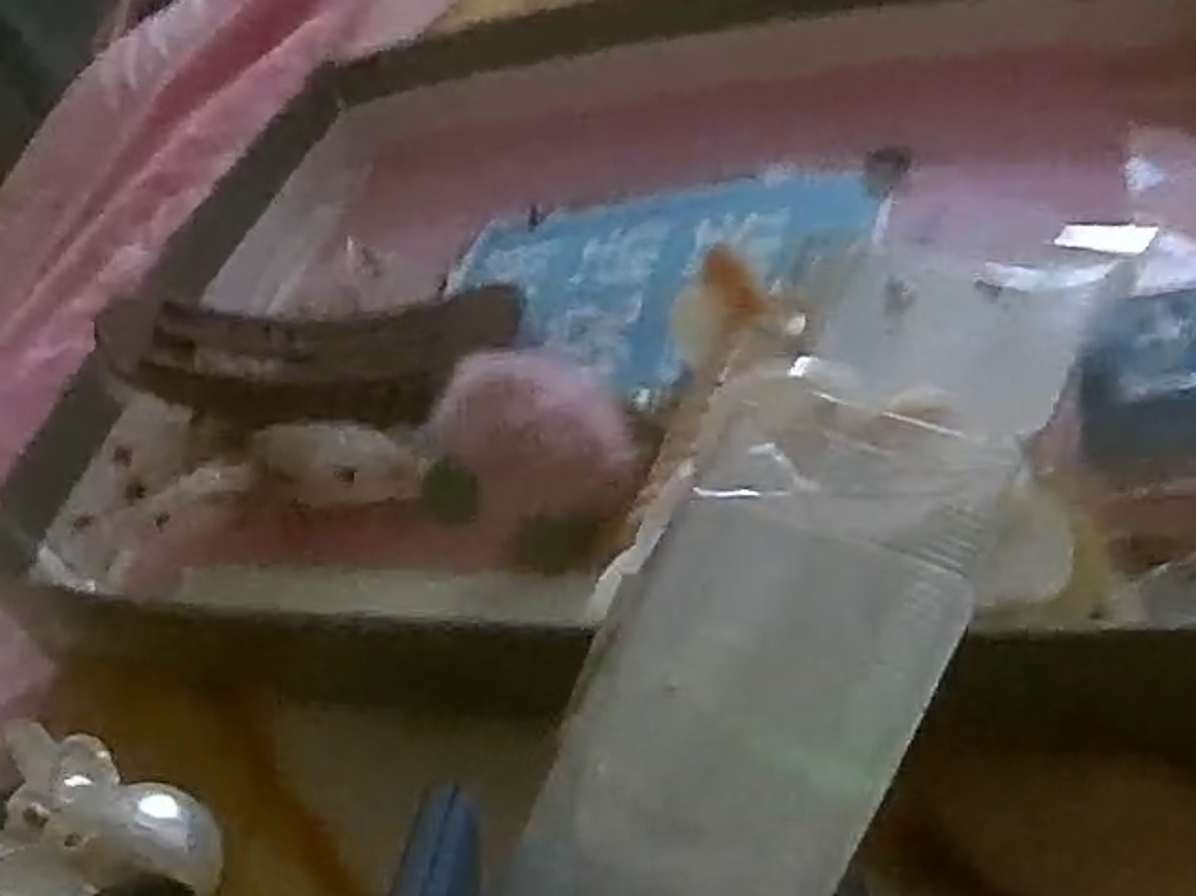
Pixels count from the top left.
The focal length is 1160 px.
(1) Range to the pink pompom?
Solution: 22.3 cm
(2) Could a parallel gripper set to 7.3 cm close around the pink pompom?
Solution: yes
